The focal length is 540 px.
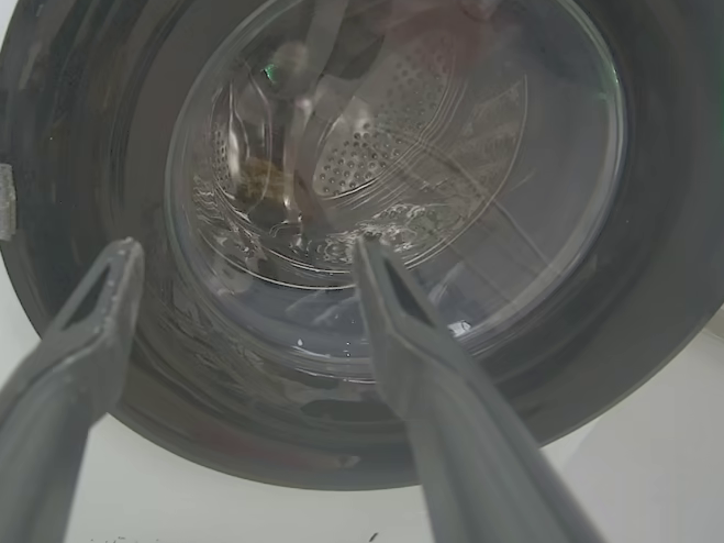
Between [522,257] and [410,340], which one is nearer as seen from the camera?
[410,340]

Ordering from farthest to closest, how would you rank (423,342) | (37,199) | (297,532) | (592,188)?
1. (297,532)
2. (592,188)
3. (37,199)
4. (423,342)

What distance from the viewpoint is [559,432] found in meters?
0.48

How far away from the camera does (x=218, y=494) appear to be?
52.9 centimetres

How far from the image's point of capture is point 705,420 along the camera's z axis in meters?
1.25

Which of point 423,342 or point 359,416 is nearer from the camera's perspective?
point 423,342

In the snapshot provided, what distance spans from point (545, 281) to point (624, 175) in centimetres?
9.7

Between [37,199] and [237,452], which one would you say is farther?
[237,452]

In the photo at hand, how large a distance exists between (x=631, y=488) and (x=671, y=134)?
0.80 metres

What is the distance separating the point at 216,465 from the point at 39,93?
314mm

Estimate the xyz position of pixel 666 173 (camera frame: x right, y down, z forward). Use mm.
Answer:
(195, -65, 382)

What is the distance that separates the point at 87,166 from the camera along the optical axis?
0.29m

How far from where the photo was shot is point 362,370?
0.46m

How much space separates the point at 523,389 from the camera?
46.6 centimetres

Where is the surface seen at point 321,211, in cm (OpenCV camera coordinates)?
(-3.3, -4.8, 43.3)

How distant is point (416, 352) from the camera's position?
81mm

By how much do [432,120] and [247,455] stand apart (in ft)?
0.98

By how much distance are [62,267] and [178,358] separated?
0.11 m

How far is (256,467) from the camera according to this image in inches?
17.55

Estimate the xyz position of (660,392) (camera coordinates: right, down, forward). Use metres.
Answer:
(0.613, 0.249, 1.266)

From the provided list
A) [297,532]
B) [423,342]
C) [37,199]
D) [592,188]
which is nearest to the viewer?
[423,342]

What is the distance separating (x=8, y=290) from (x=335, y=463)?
0.945 ft

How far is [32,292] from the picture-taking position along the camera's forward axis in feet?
1.03
